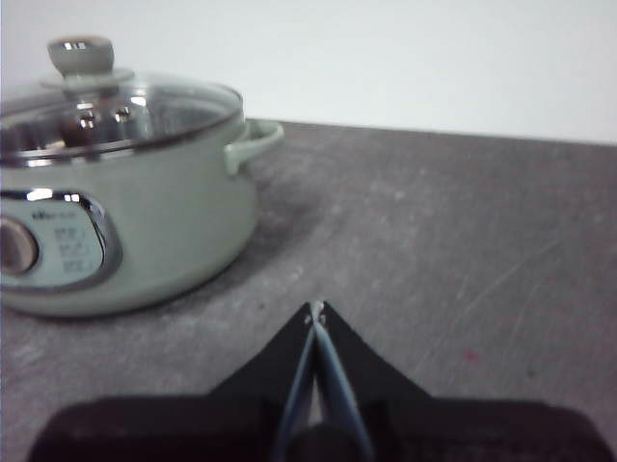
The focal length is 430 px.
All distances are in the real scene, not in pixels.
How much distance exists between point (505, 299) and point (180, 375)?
25.2cm

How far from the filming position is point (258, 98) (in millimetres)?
834

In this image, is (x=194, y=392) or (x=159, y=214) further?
(x=159, y=214)

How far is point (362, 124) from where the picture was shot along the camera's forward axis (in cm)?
79.3

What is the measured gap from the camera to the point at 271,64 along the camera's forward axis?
792mm

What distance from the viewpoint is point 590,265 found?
15.22 inches

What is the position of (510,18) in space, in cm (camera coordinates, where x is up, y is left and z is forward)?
(31.1, -28.6, 64.3)

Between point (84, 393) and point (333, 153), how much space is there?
18.63 inches

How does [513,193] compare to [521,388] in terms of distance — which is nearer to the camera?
[521,388]

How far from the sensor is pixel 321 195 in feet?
1.746

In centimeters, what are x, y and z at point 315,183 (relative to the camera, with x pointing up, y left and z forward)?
(6.1, 0.1, 56.6)

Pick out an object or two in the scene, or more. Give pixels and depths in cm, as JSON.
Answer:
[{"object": "pot", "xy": [117, 242], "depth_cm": 28.8}]

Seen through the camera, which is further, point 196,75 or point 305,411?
point 196,75

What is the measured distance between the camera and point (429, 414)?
0.056 metres

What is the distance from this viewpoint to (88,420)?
53 mm

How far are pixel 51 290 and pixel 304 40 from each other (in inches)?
24.11

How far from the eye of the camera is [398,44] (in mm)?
709

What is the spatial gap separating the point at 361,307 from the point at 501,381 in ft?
0.367
